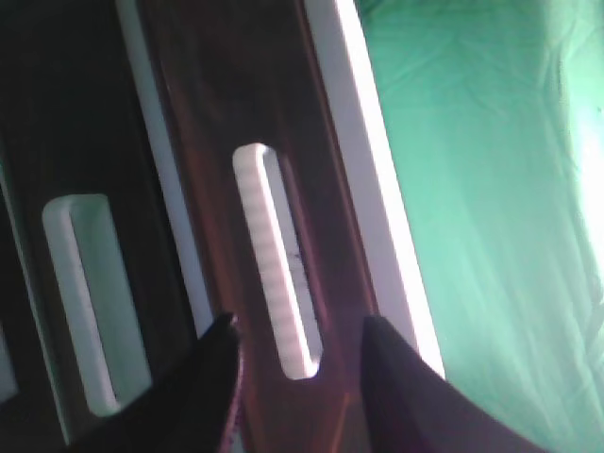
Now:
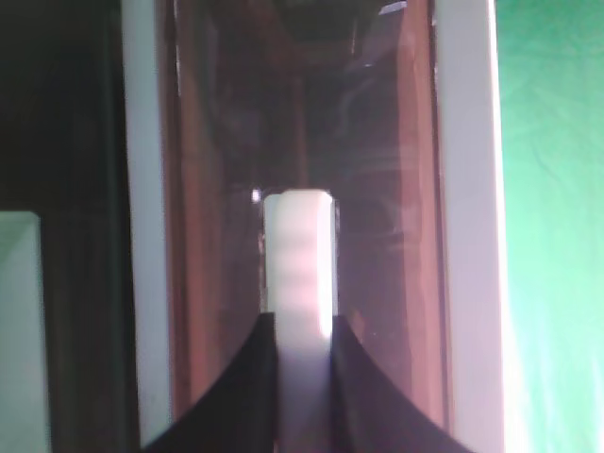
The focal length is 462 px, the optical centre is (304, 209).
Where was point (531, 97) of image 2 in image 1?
[460, 49]
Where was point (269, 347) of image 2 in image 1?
on the gripper
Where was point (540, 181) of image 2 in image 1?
[478, 116]
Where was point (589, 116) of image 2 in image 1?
[509, 55]
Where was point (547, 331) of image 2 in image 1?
[505, 237]
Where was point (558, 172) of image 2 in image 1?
[491, 106]
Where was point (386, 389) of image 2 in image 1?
on the gripper
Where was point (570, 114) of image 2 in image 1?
[494, 57]
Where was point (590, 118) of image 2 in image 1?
[510, 56]
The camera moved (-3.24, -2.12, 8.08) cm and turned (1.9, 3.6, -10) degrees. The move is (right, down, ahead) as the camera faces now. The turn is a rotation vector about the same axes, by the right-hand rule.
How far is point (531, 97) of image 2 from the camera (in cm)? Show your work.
In image 1: (460, 49)
Lens distortion: small
Corrected for the turn = (460, 49) rotated by (-1.9, -3.6, 10) degrees = (450, 95)
Disparity in x = 450 − 531 = -81 px
Pixels from centre = 450 − 304 = 146 px
Depth = (focal length × move right − pixels from centre × move ahead) / disparity = (462 × (-3.24) − 146 × 8.08) / (-81) = (-1496.88 − 1179.68) / (-81) = -2676.56 / (-81) = 33.0 cm
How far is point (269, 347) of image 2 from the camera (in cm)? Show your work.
In image 1: it moves with the camera, so can't triangulate
Estimated depth ≈ 9.6 cm
